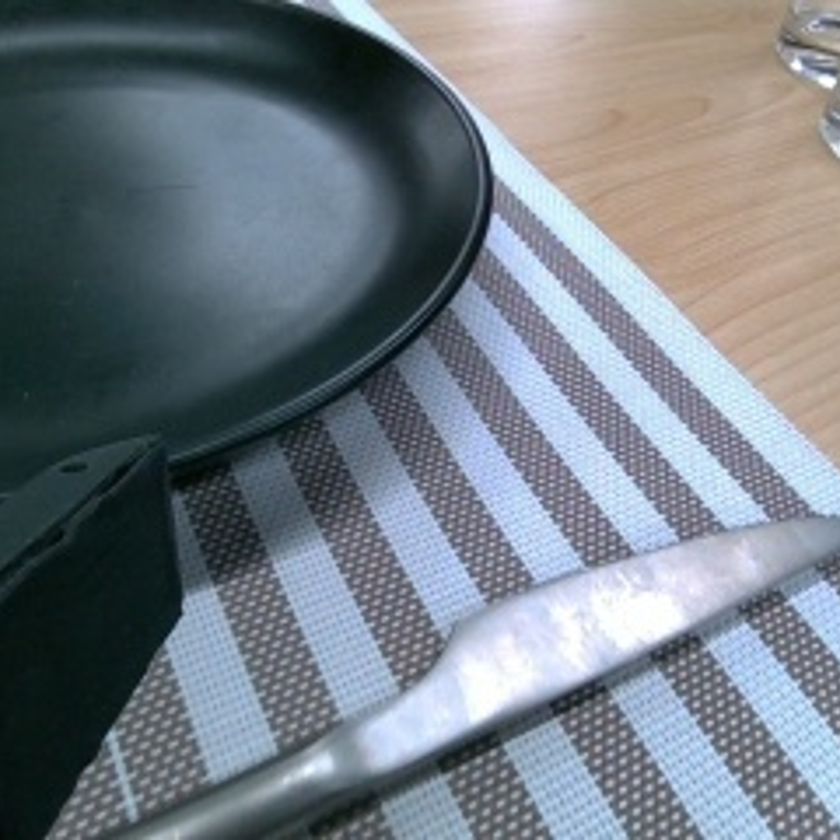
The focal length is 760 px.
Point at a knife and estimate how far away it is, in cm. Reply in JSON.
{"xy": [586, 621], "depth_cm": 14.4}
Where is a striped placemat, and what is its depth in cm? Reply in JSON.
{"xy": [561, 442], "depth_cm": 17.8}
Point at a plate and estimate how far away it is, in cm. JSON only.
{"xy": [113, 215], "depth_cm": 20.4}
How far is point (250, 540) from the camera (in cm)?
15.2
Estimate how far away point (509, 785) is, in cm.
12.8
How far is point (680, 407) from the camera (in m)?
0.19
